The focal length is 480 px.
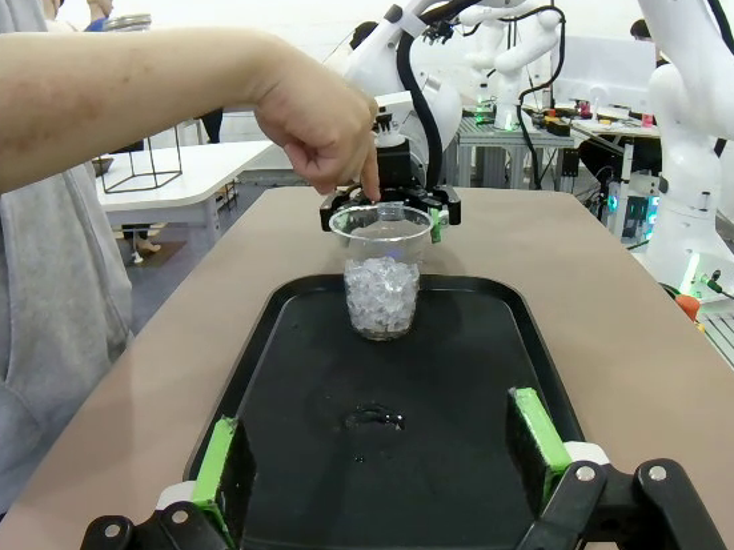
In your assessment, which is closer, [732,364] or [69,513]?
[69,513]

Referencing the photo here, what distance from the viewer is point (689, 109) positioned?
60.5cm

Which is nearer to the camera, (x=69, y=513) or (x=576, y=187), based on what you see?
(x=69, y=513)

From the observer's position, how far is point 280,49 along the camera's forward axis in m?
0.296

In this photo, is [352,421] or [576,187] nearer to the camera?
[352,421]

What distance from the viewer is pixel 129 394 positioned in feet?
1.238

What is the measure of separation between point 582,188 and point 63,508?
2905mm

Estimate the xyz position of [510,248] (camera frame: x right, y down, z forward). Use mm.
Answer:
(194, -36, 630)

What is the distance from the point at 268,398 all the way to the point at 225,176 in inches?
28.14

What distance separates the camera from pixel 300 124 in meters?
0.320

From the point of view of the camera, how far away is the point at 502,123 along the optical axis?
2.287m

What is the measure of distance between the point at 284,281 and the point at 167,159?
2.631 ft

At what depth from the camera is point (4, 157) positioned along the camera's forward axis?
8.27 inches

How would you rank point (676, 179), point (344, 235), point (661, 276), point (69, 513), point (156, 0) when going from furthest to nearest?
point (156, 0) → point (661, 276) → point (676, 179) → point (344, 235) → point (69, 513)

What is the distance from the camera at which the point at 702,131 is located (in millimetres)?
604

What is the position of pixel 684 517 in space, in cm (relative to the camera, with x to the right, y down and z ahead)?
(6.6, 5.1, 7.6)

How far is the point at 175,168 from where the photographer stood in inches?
41.57

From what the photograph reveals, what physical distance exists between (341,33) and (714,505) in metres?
3.761

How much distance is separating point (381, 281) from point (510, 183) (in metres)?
2.170

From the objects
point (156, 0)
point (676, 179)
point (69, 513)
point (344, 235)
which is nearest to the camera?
point (69, 513)

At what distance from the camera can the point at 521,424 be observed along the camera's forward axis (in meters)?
0.122

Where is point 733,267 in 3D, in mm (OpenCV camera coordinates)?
(656, -12, 690)

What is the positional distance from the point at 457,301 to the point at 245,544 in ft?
1.092
